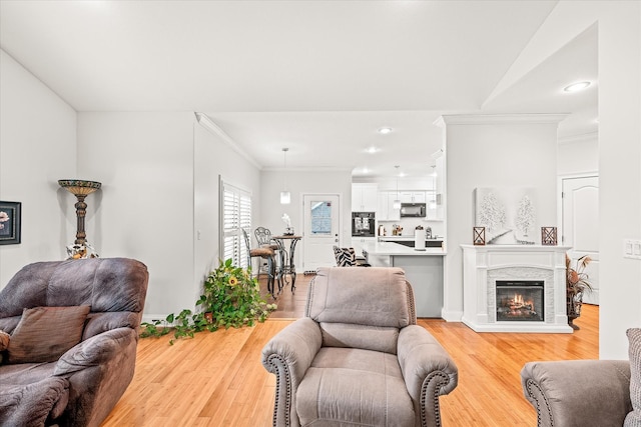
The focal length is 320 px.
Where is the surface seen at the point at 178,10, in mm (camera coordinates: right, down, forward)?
(-1151, -1651, 2639)

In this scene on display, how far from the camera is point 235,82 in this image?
136 inches

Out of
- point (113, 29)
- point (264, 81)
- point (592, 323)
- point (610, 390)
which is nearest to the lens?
point (610, 390)

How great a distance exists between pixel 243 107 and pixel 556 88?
336cm

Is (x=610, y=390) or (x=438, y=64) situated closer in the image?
(x=610, y=390)

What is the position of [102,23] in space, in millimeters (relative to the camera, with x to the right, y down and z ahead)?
(-1838, -1606, 2742)

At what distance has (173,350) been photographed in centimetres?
325

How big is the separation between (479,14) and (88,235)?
4639mm

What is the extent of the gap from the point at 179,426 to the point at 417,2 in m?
3.47

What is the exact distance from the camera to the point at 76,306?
7.26 ft

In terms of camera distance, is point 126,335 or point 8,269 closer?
point 126,335

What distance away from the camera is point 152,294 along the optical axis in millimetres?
3893

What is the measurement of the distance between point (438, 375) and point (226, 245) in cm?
416

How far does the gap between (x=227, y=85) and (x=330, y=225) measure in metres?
4.78

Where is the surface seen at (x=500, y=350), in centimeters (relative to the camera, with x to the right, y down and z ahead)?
(180, 138, 326)

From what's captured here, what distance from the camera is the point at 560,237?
16.8 feet

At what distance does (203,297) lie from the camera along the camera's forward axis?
4000mm

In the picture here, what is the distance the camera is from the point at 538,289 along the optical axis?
3.85m

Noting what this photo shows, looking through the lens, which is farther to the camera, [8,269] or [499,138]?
[499,138]

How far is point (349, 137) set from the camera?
5113mm

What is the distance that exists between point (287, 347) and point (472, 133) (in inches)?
143

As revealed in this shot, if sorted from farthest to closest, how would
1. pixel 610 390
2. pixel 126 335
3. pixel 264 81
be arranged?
pixel 264 81
pixel 126 335
pixel 610 390

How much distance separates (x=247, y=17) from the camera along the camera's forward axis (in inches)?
106
